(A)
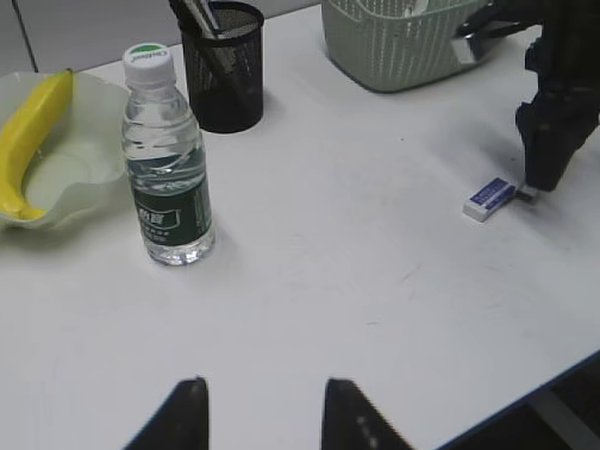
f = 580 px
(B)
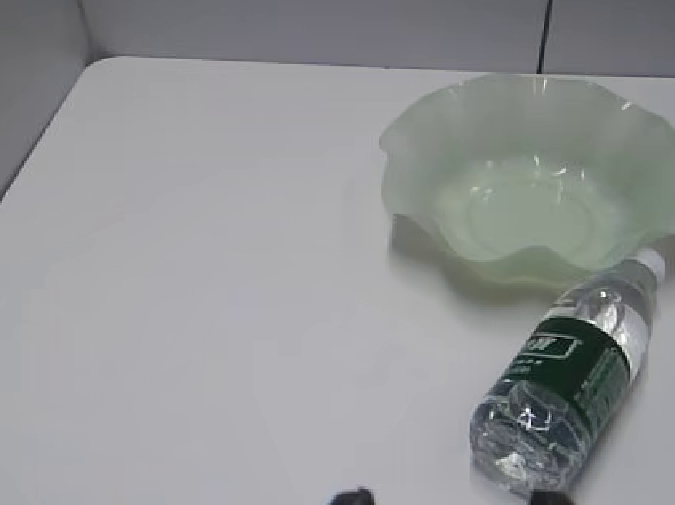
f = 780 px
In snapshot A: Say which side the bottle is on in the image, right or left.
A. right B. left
B
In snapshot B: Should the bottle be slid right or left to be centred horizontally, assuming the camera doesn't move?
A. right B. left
B
